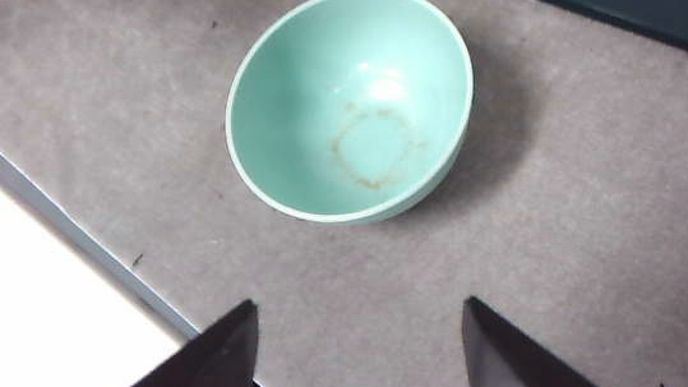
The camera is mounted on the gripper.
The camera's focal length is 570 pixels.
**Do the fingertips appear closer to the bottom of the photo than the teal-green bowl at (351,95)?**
Yes.

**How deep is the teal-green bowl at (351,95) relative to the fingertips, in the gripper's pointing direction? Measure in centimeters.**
Still 20.9 centimeters.

